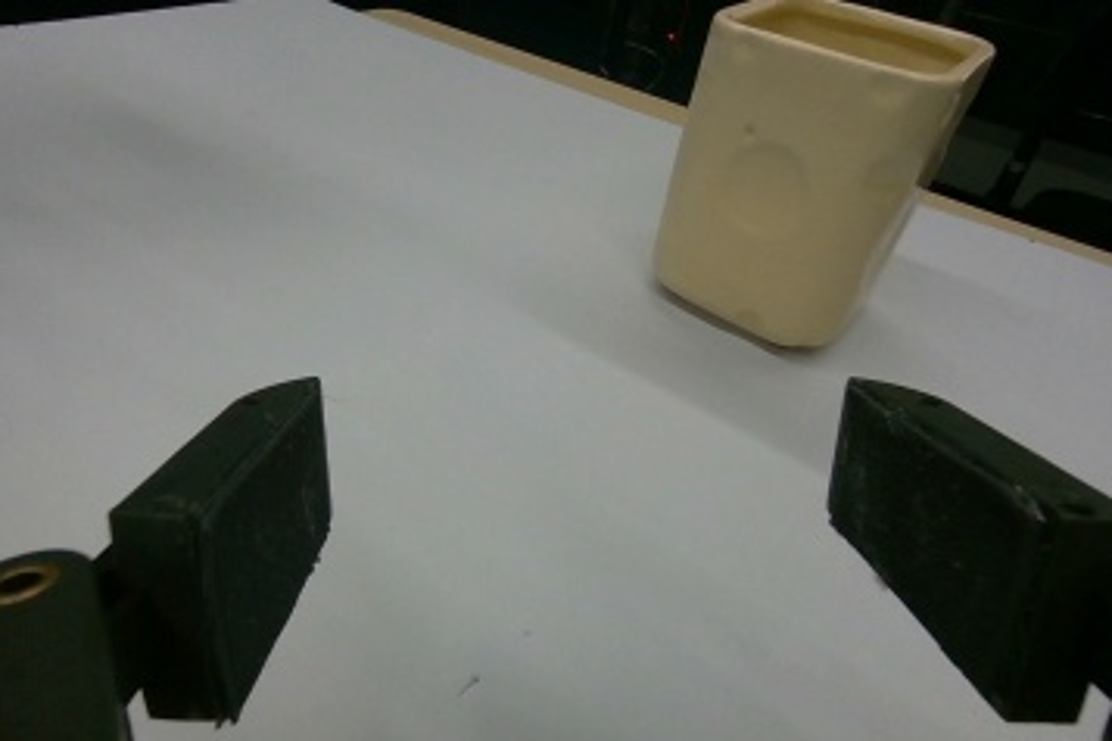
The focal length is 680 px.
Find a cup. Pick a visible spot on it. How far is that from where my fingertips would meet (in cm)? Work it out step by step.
Where the fingertips would meet: pixel (574, 411), depth ≈ 11.2 cm
Cup: pixel (814, 172), depth ≈ 22.2 cm
Forward = object depth − fingertip depth = 22.2 − 11.2 = 11.0 cm
Right of the fingertips ≈ 8.8 cm
Down from the fingertips ≈ -7.2 cm
Distance = √(forward² + right² + down²) = √(11.0² + 8.8² + (-7.2)²) = 15.8 cm
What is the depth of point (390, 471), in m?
0.204
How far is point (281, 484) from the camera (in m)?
0.079
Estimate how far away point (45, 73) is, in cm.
40.5
